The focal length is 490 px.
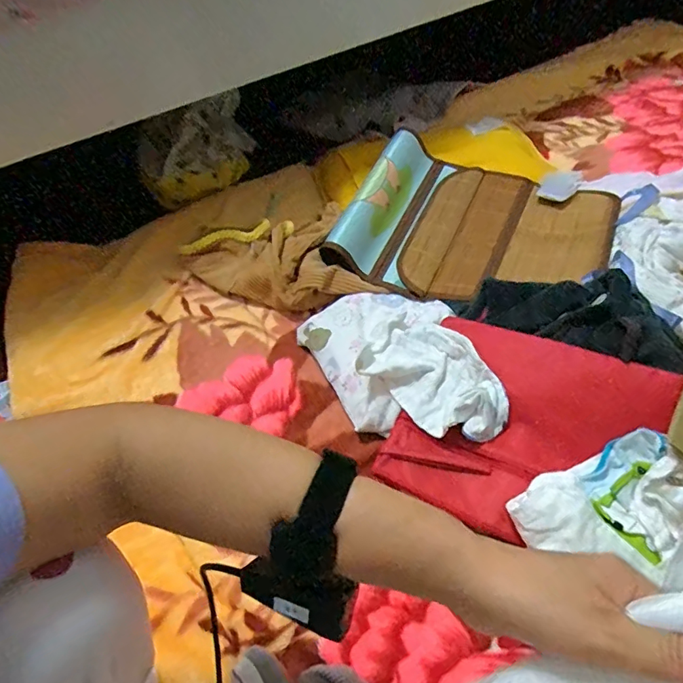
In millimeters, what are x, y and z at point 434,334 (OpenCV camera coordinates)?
(127, -9, 667)

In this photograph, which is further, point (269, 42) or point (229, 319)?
point (269, 42)

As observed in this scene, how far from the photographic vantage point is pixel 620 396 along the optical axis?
57.6cm

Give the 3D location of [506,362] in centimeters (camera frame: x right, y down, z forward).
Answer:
(21.6, 2.7, 63.5)

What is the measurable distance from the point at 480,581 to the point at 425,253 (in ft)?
1.988

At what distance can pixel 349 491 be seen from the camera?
0.879 feet

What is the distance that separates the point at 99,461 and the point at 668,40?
1515 mm

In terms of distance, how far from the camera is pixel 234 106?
88.7cm

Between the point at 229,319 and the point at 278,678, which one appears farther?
the point at 229,319

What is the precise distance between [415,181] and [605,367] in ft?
1.508

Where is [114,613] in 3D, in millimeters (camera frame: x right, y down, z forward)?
(-123, 148, 263)

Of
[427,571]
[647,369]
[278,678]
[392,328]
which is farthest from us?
[392,328]

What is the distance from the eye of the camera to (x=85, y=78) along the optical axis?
76.6 centimetres

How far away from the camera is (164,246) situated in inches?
35.84

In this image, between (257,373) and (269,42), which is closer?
(257,373)

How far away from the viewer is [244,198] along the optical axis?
985mm

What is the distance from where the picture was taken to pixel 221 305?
80.3 centimetres

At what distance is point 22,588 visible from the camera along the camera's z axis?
0.232 meters

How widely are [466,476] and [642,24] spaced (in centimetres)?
128.4

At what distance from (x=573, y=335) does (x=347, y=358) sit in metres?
0.293

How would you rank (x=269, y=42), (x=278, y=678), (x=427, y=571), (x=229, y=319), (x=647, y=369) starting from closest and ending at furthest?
(x=427, y=571) < (x=278, y=678) < (x=647, y=369) < (x=229, y=319) < (x=269, y=42)

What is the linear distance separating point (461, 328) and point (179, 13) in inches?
24.54

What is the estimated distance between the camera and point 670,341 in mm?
551
